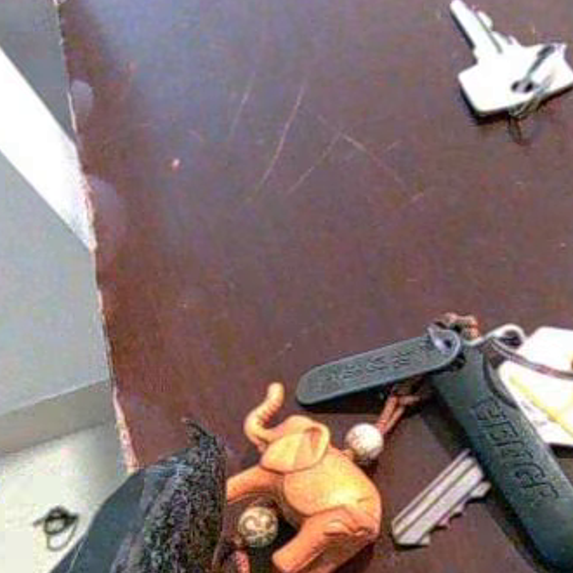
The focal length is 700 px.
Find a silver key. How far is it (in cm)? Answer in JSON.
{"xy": [461, 483], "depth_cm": 11.6}
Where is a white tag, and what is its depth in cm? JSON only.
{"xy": [572, 414], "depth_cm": 11.8}
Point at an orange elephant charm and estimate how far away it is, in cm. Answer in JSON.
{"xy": [315, 480], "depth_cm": 11.3}
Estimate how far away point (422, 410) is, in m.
0.127
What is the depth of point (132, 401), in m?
0.147
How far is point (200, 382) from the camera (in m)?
0.144
